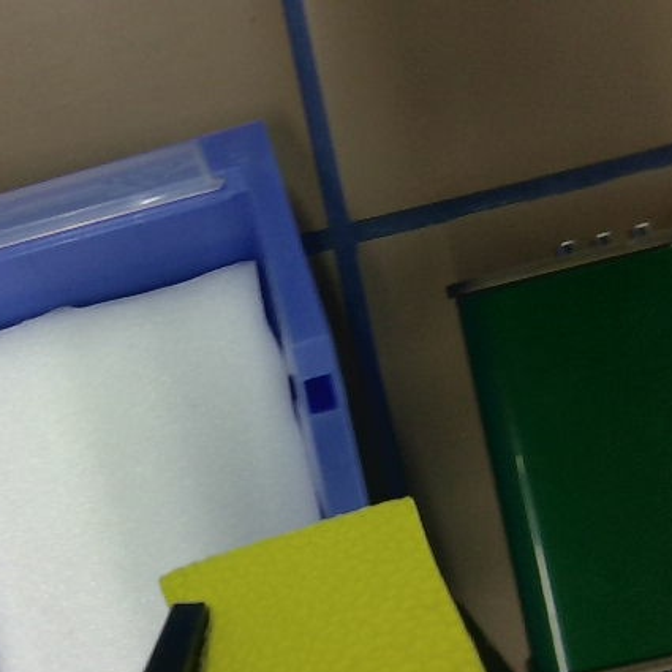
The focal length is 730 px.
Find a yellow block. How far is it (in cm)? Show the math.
Position in the image: (340, 631)
Opposite edges: (207, 655), (464, 627)
Size in pixels = sqrt((464 - 207)^2 + (655 - 627)^2) = 259 px
Real size: about 4.6 cm
Depth = focal length * real size / size in pixels = 730 * 4.6 / 259 = 13.0 cm
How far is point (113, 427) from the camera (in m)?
0.32
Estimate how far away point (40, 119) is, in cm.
34.0
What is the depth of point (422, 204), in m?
0.33
